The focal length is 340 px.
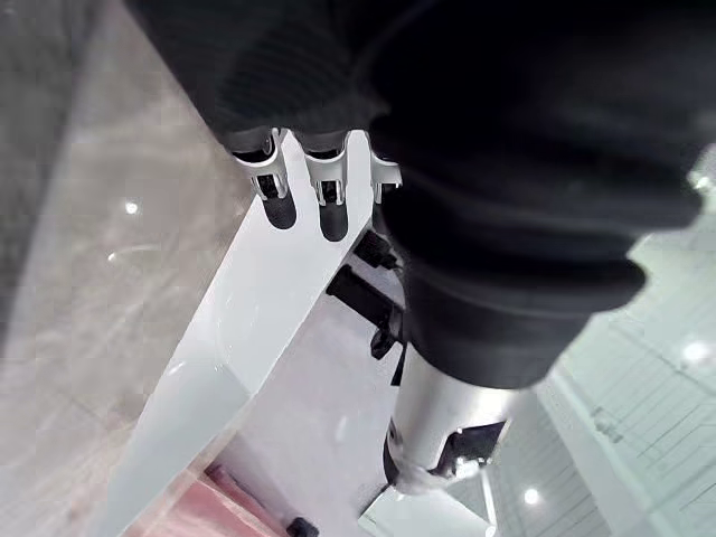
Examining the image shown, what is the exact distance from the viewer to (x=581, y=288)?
5.7cm

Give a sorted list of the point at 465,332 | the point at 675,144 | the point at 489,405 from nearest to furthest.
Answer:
the point at 675,144, the point at 465,332, the point at 489,405

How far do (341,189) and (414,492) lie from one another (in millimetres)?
140

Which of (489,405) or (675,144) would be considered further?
(489,405)

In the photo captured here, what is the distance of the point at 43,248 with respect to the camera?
70 millimetres

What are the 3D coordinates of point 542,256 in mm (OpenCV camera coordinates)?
(29, -4, 56)

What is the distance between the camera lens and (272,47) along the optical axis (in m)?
0.060

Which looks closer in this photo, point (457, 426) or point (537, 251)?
point (537, 251)

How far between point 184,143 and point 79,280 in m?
0.043

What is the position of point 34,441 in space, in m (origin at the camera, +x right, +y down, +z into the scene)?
(-0.109, 0.052, 0.109)

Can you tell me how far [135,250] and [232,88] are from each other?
52 mm

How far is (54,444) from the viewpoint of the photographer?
0.122 m

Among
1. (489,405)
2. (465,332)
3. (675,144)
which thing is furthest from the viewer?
(489,405)

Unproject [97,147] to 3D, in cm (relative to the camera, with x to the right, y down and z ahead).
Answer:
(-5.3, -2.6, 6.6)

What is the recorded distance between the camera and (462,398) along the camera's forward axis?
3.49 inches

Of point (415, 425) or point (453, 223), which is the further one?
point (415, 425)

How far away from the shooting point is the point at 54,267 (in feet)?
0.246

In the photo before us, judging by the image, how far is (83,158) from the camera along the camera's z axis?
0.214ft

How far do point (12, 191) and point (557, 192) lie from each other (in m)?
0.093

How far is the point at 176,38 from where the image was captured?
61 mm

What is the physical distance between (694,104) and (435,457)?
11.2 centimetres

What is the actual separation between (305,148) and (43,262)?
7.9cm

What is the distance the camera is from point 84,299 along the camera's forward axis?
0.293ft
